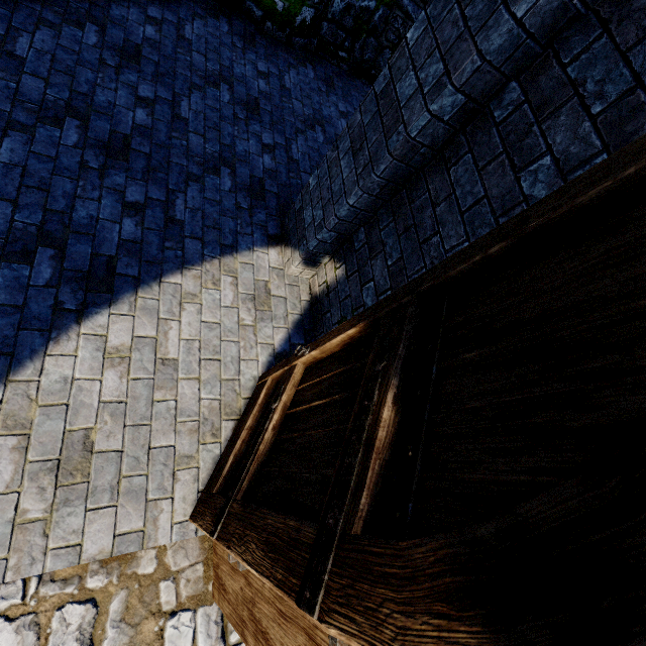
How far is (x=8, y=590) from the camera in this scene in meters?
1.99

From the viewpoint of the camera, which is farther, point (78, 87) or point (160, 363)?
point (78, 87)

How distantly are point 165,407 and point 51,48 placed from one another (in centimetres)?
391

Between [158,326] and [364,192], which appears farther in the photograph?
[158,326]

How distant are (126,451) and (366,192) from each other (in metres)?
2.83

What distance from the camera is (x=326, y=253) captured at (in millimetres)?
3537

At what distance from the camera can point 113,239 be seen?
301 cm

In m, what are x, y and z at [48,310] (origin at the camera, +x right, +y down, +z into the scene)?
(-2.18, -0.10, 2.57)

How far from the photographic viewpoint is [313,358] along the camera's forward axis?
2326 mm

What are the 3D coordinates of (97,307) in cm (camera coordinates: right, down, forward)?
(-192, -13, 275)

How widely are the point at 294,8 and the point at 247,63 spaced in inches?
51.8

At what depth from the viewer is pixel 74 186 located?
3.00m

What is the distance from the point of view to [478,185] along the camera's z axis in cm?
207

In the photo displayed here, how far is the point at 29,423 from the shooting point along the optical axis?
2.29 meters

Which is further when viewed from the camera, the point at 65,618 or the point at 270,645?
the point at 65,618

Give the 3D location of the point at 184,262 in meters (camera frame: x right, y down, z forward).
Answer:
(-1.41, -0.61, 3.28)

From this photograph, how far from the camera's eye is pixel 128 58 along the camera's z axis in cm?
382

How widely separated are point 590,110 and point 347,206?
5.54 feet

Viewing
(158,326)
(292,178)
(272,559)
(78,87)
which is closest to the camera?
(272,559)

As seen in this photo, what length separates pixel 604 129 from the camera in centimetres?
152

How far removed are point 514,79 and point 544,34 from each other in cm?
23

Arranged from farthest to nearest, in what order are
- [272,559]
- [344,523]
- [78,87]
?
[78,87] → [272,559] → [344,523]

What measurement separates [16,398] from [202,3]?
591 cm
